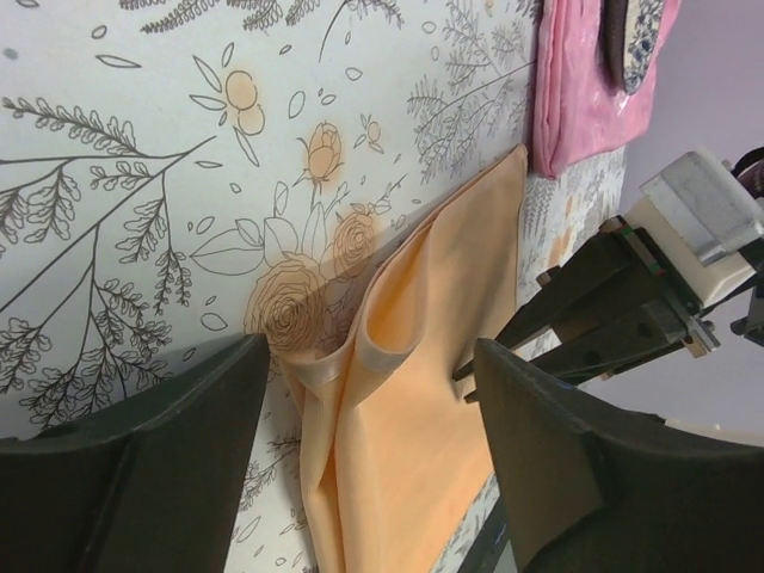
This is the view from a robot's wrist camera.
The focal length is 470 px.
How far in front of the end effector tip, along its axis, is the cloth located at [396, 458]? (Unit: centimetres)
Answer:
That'd be 1 cm.
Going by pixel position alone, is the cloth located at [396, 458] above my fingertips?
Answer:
No.
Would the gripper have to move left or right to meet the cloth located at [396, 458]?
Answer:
Pretty sure it's right.
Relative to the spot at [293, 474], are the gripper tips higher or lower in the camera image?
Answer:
In the camera image, the gripper tips appear higher than the spot at [293, 474].
